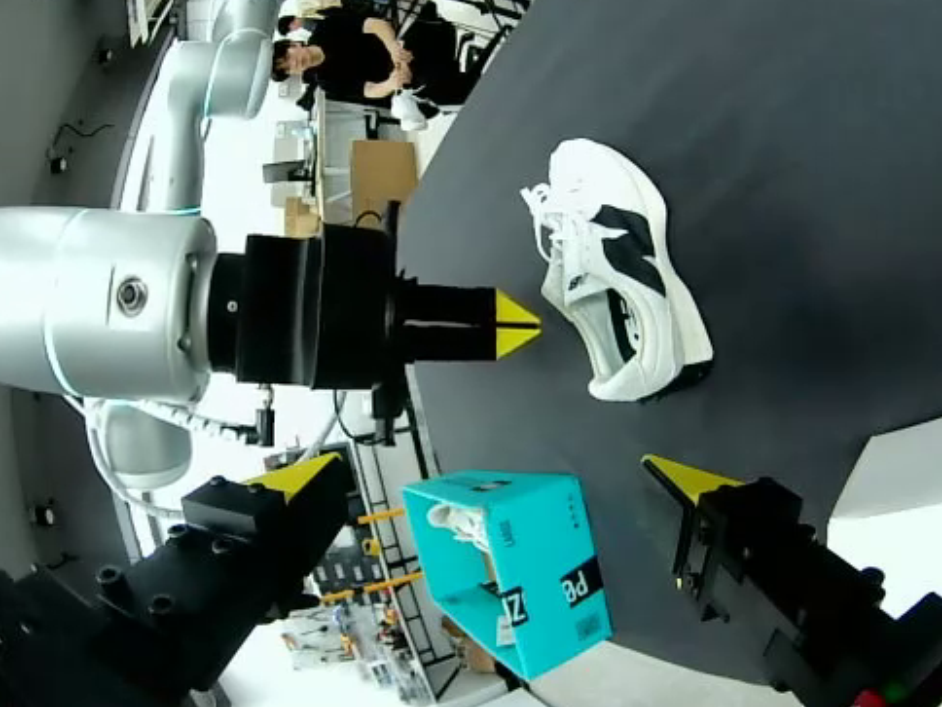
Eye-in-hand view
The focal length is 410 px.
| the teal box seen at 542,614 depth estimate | 43.5 cm. |
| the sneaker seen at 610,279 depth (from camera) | 34.2 cm. |
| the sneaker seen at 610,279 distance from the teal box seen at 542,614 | 44.5 cm. |
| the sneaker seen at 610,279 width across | 13.1 cm. |
